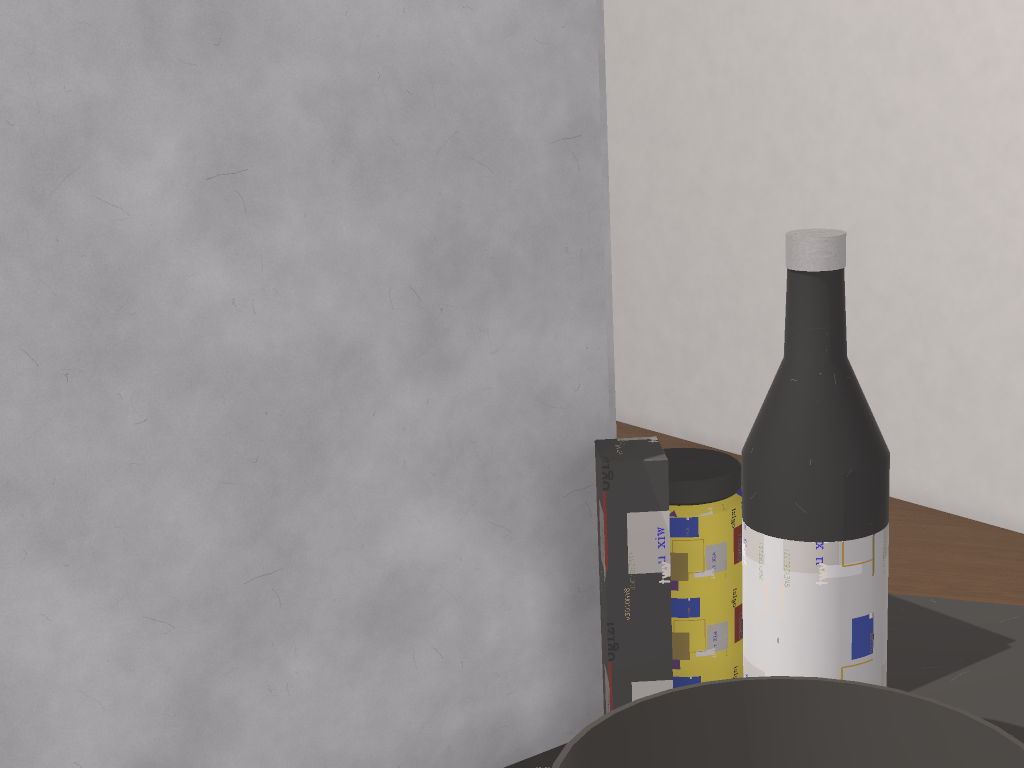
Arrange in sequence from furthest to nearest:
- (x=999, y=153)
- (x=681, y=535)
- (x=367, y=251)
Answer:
(x=999, y=153), (x=681, y=535), (x=367, y=251)

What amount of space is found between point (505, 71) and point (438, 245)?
3.80 inches

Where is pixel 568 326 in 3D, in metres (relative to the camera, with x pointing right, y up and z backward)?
(0.031, 0.032, -0.814)

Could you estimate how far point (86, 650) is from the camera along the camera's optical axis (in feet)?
2.237

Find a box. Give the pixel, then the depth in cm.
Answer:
[634, 568], 80.6 cm

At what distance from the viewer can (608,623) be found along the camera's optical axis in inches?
32.01

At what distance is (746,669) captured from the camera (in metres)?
0.795

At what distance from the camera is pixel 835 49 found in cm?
363.2

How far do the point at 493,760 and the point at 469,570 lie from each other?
4.60 inches

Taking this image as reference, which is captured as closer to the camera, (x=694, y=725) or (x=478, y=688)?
(x=694, y=725)

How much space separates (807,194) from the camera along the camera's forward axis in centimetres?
378.8

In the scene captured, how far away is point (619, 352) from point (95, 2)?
153.56 inches

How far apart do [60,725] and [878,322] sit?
3.215 metres

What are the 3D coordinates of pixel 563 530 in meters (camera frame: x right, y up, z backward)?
(0.029, -0.083, -0.837)

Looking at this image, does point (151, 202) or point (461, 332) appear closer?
point (151, 202)

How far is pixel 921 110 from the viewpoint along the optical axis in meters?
3.462

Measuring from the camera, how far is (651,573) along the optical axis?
80.7 centimetres

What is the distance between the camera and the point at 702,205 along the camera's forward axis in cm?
410.0
